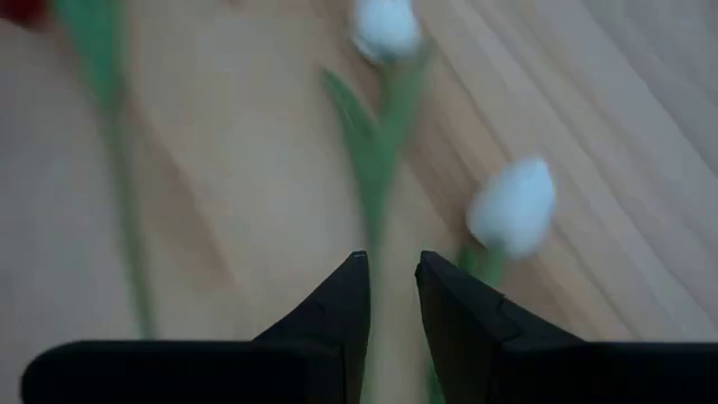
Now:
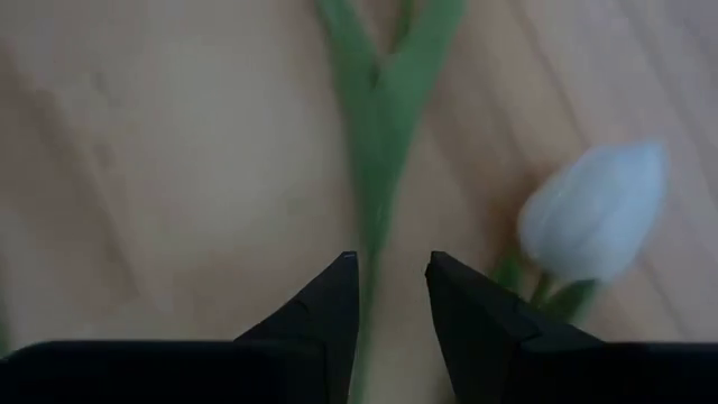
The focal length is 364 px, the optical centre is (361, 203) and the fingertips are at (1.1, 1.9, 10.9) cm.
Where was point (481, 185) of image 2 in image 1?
[444, 197]
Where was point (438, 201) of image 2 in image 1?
[417, 210]
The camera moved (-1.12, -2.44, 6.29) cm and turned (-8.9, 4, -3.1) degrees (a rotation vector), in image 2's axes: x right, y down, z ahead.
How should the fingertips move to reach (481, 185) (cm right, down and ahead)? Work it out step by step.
Same point in image 1: (444, 197)
Lens distortion: small
With the camera's turn undone = (444, 197) rotated by (8.9, -4, 3.1) degrees = (420, 144)
Parallax in x = 420 - 481 = -61 px
Pixels from centre = 420 - 361 = 59 px
Depth = (focal length * move right - pixels from centre * move ahead) / parallax = (364 * (-1.12) - 59 * 6.29) / (-61) = (-407.68 - 371.11) / (-61) = -778.79 / (-61) = 12.8 cm
Right of the camera = (x - centre x) * depth / focal length = (481 - 361) * 12.8 / 364 = 4.2 cm
Down from the camera = (y - centre y) * depth / focal length = (185 - 203) * 12.8 / 364 = -0.6 cm
Offset = (right, down, depth) - fingertips = (4.2, -0.6, 12.8) - (1.1, 1.9, 10.9) = (3.1, -2.5, 1.9) cm
Between the fingers? no
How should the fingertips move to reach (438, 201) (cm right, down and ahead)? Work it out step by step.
Same point in image 1: (417, 210)
Lens distortion: small
With the camera's turn undone = (417, 210) rotated by (8.9, -4, 3.1) degrees = (393, 156)
Parallax in x = 393 - 438 = -45 px
Pixels from centre = 393 - 361 = 32 px
Depth = (focal length * move right - pixels from centre * move ahead) / parallax = (364 * (-1.12) - 32 * 6.29) / (-45) = (-407.68 - 201.28) / (-45) = -608.96 / (-45) = 13.5 cm
Right of the camera = (x - centre x) * depth / focal length = (438 - 361) * 13.5 / 364 = 2.9 cm
Down from the camera = (y - centre y) * depth / focal length = (201 - 203) * 13.5 / 364 = -0.1 cm
Offset = (right, down, depth) - fingertips = (2.9, -0.1, 13.5) - (1.1, 1.9, 10.9) = (1.8, -2.0, 2.6) cm
Between the fingers? no
